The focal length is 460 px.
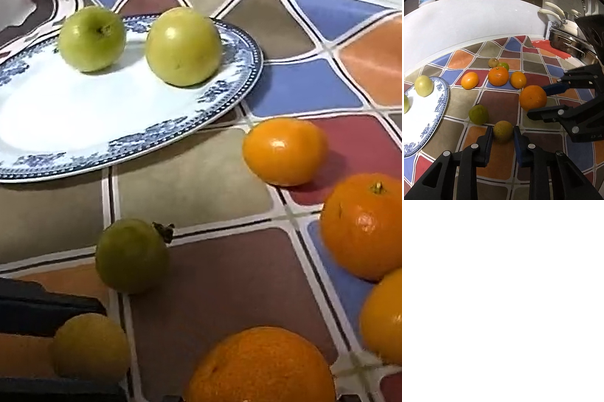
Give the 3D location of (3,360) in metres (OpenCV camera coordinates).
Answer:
(-0.078, 0.057, 0.155)

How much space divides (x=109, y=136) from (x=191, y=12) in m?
0.093

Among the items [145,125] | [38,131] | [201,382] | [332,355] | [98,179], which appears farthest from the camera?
[38,131]

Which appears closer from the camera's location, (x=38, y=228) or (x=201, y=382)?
(x=201, y=382)

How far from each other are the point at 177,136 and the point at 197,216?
1.89 inches

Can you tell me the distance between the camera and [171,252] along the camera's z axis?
186 mm

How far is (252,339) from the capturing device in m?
0.108

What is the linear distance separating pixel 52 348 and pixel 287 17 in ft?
0.890

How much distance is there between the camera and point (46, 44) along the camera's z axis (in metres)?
0.364

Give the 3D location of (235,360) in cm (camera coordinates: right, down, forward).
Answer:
(0.8, 3.7, 10.2)

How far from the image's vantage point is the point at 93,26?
30.0cm

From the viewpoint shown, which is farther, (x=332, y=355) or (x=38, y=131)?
(x=38, y=131)

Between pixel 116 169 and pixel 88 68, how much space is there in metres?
0.124

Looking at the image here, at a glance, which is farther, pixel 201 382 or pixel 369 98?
pixel 369 98

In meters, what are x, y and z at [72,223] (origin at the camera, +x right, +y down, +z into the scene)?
(-0.060, 0.009, 0.206)

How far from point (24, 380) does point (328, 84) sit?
24.4cm

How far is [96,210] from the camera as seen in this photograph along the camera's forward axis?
211 millimetres

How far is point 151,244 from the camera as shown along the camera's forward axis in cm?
16.3

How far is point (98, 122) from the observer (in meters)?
0.267

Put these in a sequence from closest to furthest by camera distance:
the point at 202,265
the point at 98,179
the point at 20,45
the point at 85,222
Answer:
the point at 202,265 → the point at 85,222 → the point at 98,179 → the point at 20,45

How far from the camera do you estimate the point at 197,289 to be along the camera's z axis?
17.1 centimetres

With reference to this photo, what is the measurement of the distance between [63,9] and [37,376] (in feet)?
1.341

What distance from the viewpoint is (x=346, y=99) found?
26.4 cm
